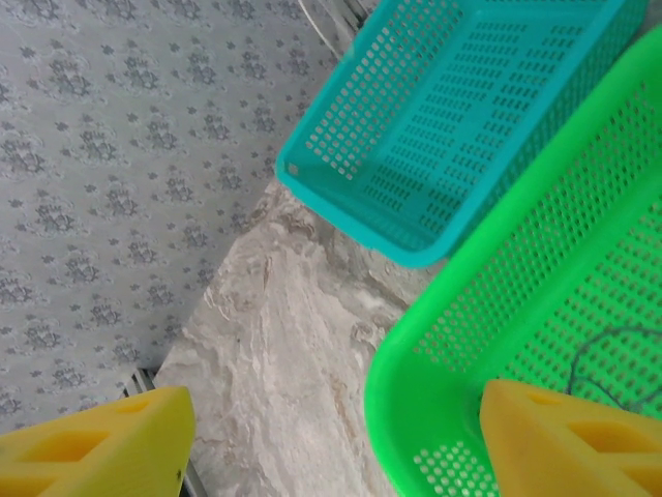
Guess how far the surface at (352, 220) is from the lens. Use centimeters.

The surface at (352, 220) sits 35.8 cm from the camera.

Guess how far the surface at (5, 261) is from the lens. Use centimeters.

The surface at (5, 261) sits 53.3 cm from the camera.

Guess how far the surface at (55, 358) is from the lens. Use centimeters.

The surface at (55, 358) sits 61.5 cm from the camera.

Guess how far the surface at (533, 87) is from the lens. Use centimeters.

The surface at (533, 87) sits 40.9 cm from the camera.

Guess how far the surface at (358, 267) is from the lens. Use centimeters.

The surface at (358, 267) sits 47.4 cm from the camera.

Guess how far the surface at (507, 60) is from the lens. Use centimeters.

The surface at (507, 60) sits 44.4 cm from the camera.

